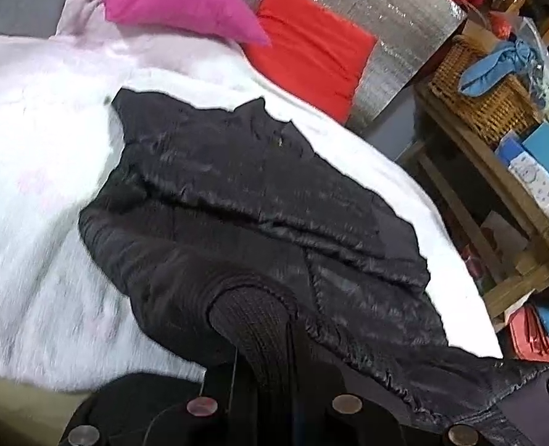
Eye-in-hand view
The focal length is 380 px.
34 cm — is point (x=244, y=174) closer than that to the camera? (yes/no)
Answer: No.
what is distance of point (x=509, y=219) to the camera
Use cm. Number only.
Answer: 107.8
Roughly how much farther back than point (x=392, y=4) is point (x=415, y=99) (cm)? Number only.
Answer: 24.8
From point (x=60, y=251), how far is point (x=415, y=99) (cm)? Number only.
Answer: 135.4
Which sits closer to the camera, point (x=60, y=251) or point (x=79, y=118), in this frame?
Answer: point (x=60, y=251)
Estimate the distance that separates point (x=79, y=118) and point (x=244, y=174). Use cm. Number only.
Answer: 21.6
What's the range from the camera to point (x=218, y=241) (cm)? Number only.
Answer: 36.8
